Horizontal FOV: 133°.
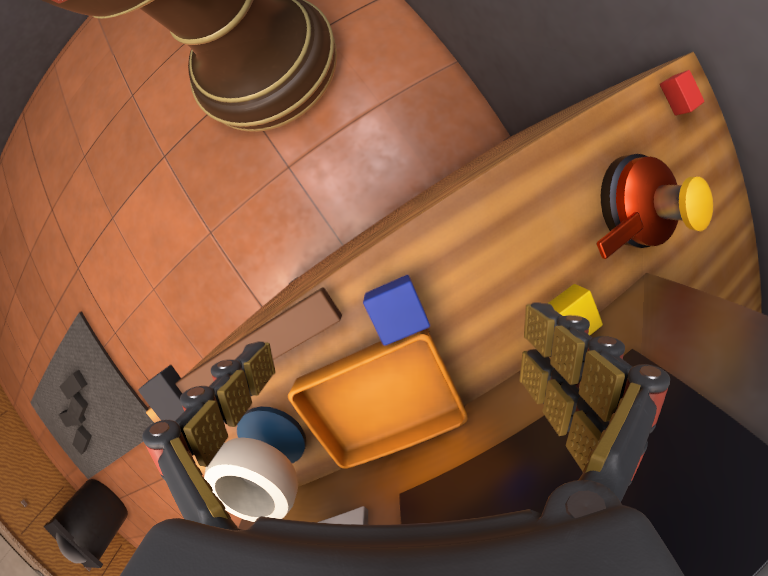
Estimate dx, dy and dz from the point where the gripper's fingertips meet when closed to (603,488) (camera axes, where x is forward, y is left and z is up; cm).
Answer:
(-12.2, -3.4, -0.4)

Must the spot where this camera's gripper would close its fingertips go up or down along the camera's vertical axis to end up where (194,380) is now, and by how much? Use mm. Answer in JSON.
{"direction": "down", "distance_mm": 76}

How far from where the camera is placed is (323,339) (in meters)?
0.342

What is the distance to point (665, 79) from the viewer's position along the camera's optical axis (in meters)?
0.263

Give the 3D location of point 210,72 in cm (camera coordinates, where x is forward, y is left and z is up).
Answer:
(74.5, 51.8, 64.3)

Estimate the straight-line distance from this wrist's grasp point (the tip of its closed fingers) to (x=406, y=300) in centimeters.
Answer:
13.4

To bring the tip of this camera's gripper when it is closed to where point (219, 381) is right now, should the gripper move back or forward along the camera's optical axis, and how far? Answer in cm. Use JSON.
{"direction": "back", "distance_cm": 4.3}

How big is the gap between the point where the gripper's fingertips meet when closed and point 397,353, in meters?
0.180

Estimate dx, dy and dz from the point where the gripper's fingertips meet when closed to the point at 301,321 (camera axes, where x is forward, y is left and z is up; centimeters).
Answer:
(15.3, 8.8, 0.0)

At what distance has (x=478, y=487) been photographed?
0.781 feet

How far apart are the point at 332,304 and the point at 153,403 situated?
27.9cm

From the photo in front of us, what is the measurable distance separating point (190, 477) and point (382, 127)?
3.852ft

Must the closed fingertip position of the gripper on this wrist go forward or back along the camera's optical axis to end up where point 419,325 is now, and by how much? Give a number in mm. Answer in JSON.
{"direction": "forward", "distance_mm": 137}

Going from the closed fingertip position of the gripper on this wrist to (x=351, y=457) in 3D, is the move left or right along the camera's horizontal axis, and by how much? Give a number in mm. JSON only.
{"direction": "left", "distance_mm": 45}

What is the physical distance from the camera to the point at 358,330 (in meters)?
0.340

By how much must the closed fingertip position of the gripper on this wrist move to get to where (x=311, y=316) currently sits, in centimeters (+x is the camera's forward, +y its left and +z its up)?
(15.1, 7.8, 0.5)

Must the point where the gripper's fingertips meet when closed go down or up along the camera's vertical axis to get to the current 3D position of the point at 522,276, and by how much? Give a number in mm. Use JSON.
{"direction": "up", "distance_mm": 45}

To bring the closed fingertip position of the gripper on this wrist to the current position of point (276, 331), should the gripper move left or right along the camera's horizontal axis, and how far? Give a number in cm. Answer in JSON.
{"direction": "left", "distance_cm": 11.6}

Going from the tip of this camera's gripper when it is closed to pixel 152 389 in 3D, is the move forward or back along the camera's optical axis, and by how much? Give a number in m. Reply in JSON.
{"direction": "forward", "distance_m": 0.164}
